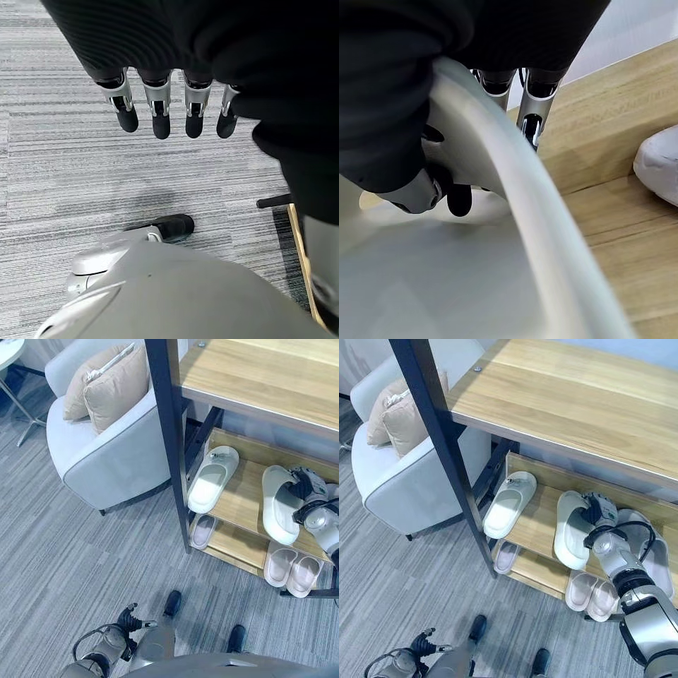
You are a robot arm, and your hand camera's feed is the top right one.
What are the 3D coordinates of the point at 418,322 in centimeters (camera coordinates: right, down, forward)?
(-4.3, 7.4, 10.0)

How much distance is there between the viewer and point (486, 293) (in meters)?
0.11

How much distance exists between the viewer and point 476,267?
0.13 metres

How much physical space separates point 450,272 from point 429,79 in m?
0.11

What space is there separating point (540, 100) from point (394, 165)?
0.08 metres

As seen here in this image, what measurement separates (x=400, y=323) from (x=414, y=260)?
39mm

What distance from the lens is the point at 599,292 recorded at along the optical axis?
0.181 feet

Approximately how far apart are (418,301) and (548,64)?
12.5cm

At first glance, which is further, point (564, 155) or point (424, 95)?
point (564, 155)

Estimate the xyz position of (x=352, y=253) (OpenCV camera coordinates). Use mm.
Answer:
(-101, 55, 131)

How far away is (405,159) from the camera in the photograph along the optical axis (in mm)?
69

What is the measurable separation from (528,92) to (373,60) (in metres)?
0.09

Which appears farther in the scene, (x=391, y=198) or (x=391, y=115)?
(x=391, y=198)

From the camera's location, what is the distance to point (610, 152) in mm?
252

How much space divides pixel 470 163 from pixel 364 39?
0.186 feet

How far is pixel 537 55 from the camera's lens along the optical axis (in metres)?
0.08

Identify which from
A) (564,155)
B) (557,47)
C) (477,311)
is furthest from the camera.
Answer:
(564,155)

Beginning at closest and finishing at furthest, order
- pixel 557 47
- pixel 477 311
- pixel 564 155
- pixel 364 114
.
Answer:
pixel 364 114 → pixel 557 47 → pixel 477 311 → pixel 564 155

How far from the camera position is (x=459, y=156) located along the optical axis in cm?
8.9

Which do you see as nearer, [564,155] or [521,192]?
[521,192]

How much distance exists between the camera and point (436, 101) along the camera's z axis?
6.7 centimetres

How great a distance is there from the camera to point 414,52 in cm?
4.7

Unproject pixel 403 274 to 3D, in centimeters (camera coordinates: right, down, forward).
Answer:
(-6.3, 6.4, 12.4)
